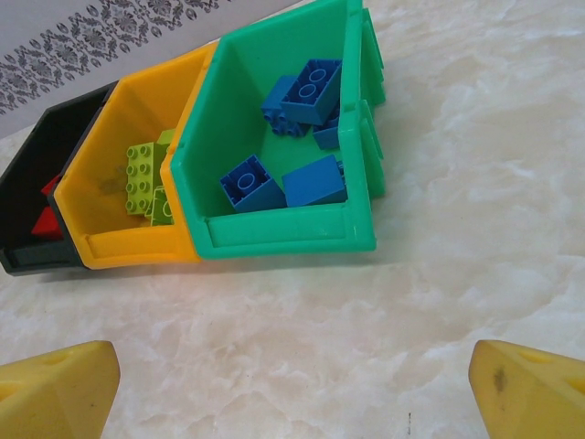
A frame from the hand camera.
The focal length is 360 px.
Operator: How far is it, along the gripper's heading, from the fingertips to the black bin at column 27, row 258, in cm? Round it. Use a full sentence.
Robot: Counting only the direction the gripper points, the black bin at column 27, row 258 is ahead of the jaw tips by 22 centimeters.
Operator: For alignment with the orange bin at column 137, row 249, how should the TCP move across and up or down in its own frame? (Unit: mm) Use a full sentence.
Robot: The sideways and vertical offset from the gripper's axis to the orange bin at column 137, row 249 is 117 millimeters to the left and 63 millimeters down.
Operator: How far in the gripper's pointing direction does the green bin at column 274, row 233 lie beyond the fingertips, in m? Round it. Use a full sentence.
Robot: In the pointing direction, the distance still to close between the jaws and the green bin at column 274, row 233 is 0.13 meters.
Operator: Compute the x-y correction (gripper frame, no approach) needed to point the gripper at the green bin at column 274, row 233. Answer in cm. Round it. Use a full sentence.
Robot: To line the gripper up with the green bin at column 274, row 233 in its own frame, it should move 1 centimeter to the left and 3 centimeters down.
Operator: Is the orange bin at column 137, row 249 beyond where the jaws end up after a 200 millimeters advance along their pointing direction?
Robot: no
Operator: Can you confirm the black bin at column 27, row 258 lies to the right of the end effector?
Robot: no
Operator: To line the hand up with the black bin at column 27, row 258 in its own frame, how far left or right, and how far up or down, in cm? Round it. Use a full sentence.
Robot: To center the black bin at column 27, row 258 on the tool axis, the gripper moves 25 centimeters to the left and 10 centimeters down.
